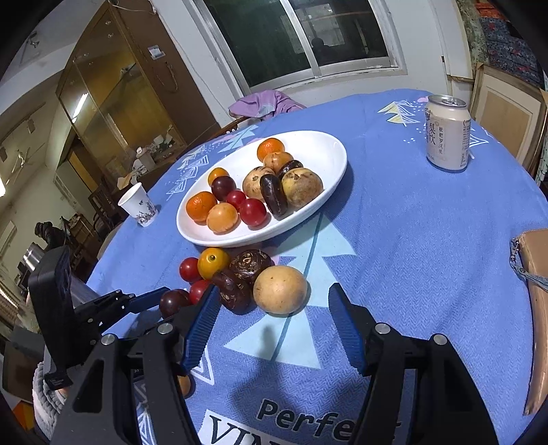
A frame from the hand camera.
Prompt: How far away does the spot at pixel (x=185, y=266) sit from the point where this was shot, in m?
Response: 0.223

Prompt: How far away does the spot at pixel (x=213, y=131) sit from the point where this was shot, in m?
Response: 1.365

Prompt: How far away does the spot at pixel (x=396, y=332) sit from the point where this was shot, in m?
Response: 0.068

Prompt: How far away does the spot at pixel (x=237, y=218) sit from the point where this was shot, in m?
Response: 0.260

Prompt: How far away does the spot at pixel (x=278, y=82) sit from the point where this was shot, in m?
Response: 1.210

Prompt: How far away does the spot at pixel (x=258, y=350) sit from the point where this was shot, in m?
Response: 0.154

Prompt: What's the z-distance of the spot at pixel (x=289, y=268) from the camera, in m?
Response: 0.170

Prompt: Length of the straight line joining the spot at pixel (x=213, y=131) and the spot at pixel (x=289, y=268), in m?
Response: 1.497

